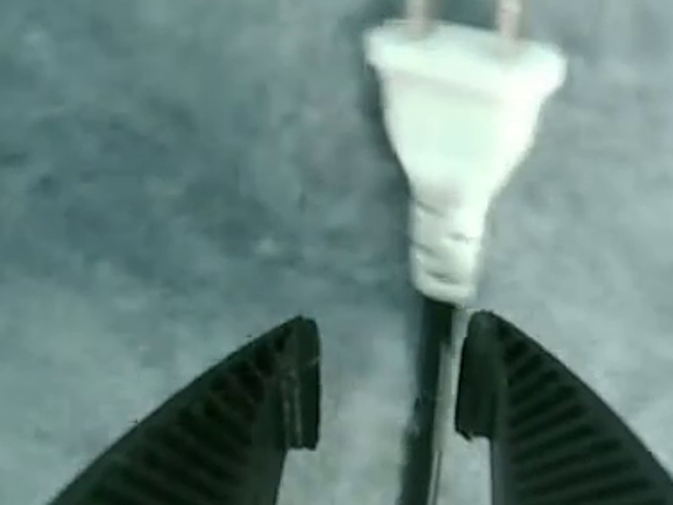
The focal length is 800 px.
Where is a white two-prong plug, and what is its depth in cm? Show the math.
Pixel: (459, 115)
Edge pixels: (377, 77), (535, 138)
Size in pixels = sqrt((535 - 377)**2 + (138 - 77)**2) = 169 px
Real size ~ 2.6 cm
Distance = focal length * real size / size in pixels = 800 * 2.6 / 169 = 12.3 cm
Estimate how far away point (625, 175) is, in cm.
12.4
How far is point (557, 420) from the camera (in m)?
0.10
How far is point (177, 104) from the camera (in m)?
0.12
